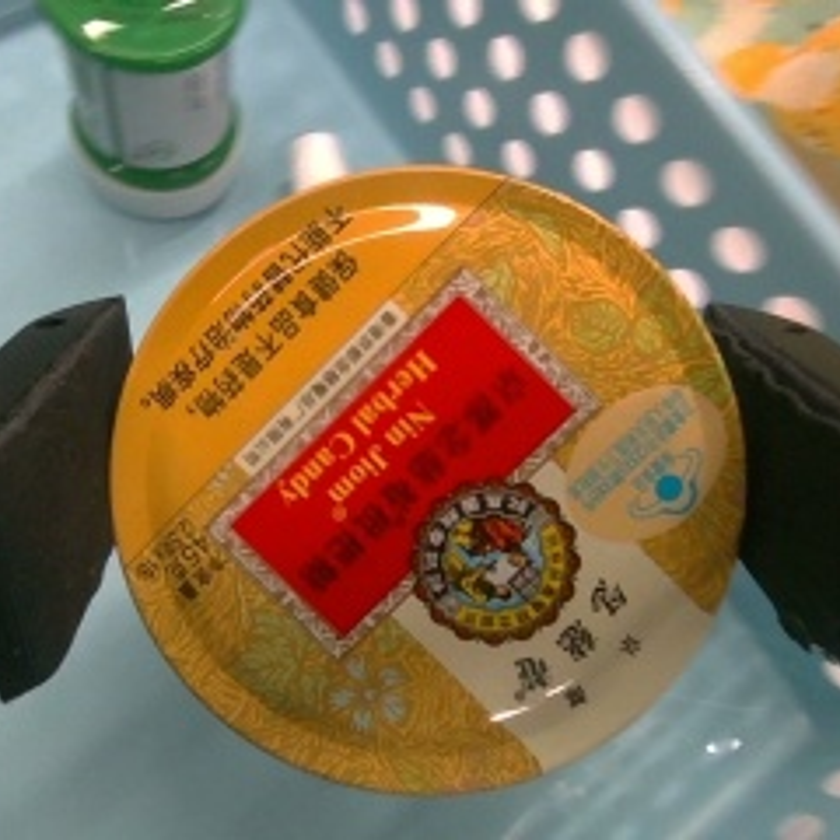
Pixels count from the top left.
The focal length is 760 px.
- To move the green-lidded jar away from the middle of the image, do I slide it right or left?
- left
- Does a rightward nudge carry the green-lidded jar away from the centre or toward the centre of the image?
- toward the centre
